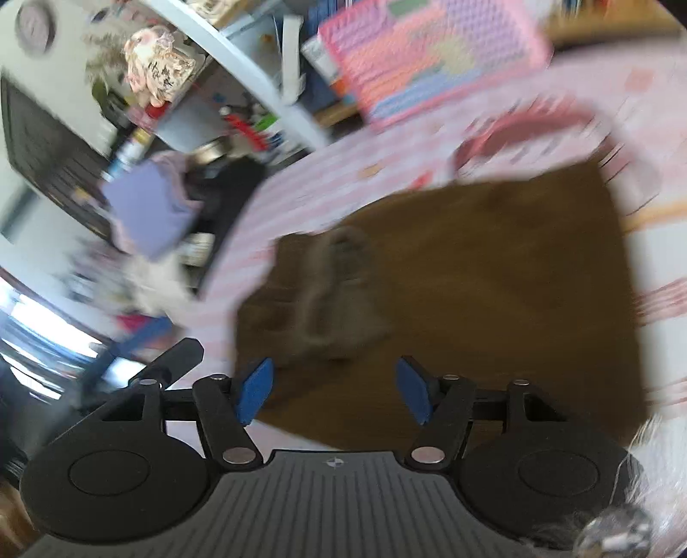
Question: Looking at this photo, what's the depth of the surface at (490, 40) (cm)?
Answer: It's 30.9 cm away.

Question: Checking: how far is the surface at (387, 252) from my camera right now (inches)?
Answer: 10.9 in from the camera.

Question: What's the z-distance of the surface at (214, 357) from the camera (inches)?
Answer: Around 17.2 in.

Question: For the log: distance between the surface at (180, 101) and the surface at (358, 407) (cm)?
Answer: It's about 84.8 cm.

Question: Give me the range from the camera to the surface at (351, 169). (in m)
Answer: Depth: 0.466 m.

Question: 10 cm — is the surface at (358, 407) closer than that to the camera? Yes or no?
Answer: No

